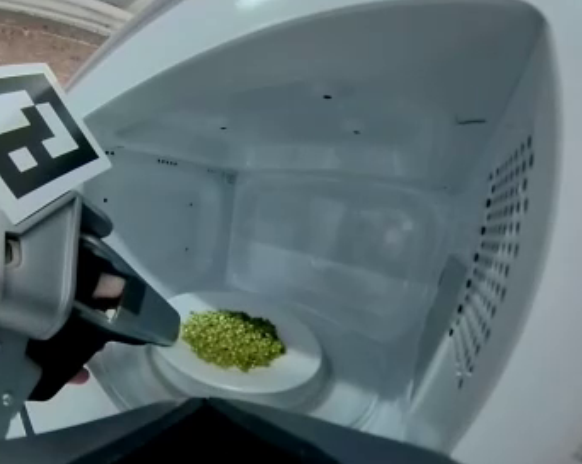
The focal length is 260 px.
Calculate the distance from point <45, 289> to point <31, 172>. [mm]
about 43 mm
Tell me the distance between point <43, 186> and point <36, 286>. [mm]
about 36 mm
Next, the distance between point <62, 296> and point <136, 286>. [mm]
about 58 mm
